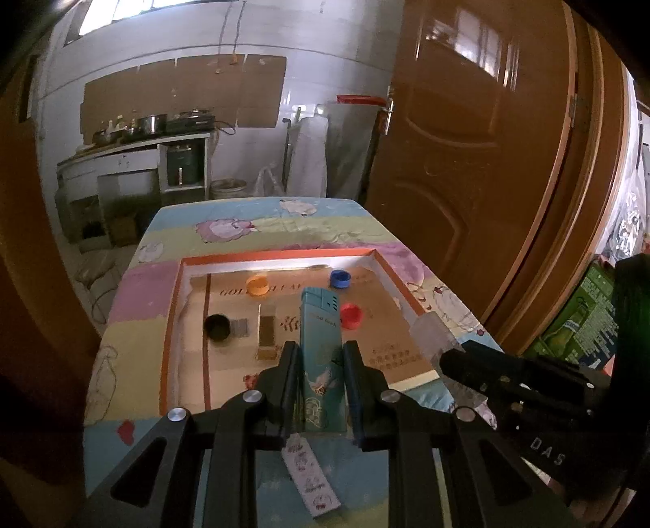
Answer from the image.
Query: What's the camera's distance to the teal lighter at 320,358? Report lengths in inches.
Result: 4.6
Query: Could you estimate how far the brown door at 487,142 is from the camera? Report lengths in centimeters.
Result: 48.9
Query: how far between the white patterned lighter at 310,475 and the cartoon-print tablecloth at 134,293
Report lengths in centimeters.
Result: 31.6
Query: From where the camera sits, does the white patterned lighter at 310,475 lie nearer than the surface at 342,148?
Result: yes
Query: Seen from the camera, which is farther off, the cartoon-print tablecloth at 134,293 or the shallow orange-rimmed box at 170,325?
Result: cartoon-print tablecloth
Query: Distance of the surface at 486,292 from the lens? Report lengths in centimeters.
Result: 57.5
